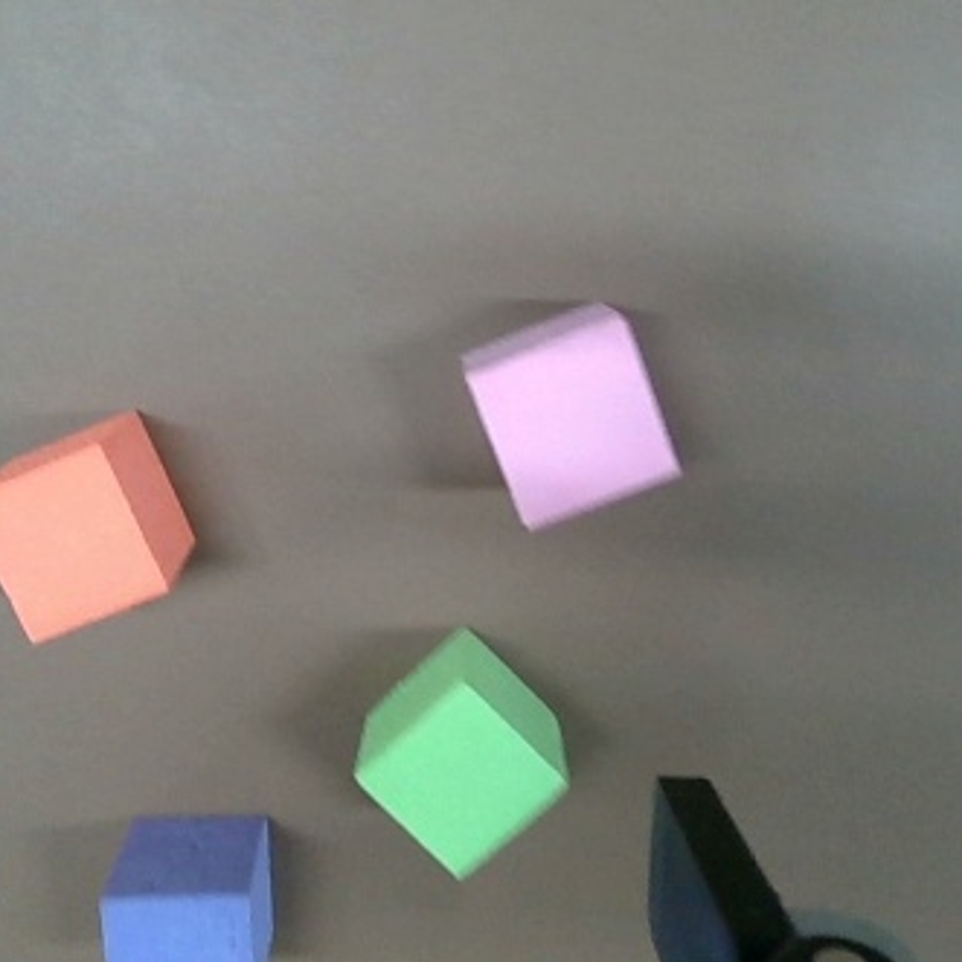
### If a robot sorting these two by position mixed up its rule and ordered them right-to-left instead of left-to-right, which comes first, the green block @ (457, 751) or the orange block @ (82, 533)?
The green block.

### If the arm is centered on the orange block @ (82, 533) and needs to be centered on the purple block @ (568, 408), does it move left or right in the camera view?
Right.

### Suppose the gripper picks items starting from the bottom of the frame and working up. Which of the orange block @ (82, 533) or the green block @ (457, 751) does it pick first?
The green block.

